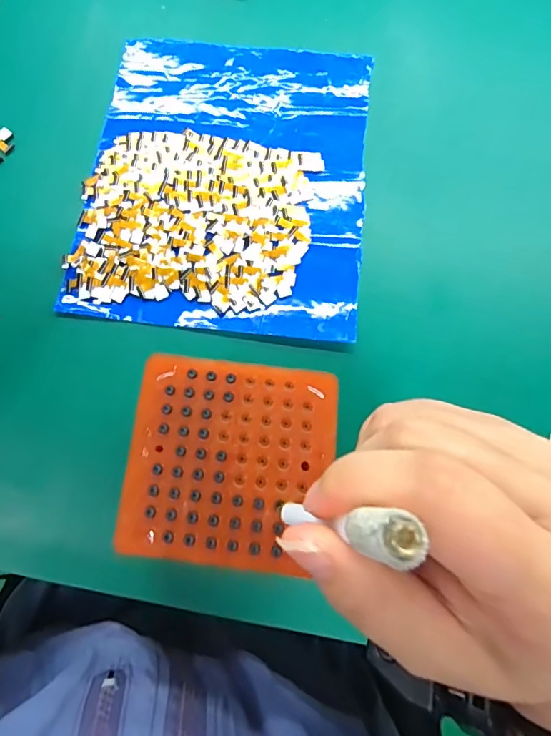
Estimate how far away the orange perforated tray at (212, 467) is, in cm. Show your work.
Edge pixels: (133, 429), (335, 457)
True span: about 8.9 cm
Span in pixels = sqrt((335 - 133)^2 + (457 - 429)^2) = 204 px
Focal length: about 460 px
Distance from the camera = focal length * true span / span in pixels = 460 * 8.9 / 204 = 20.1 cm
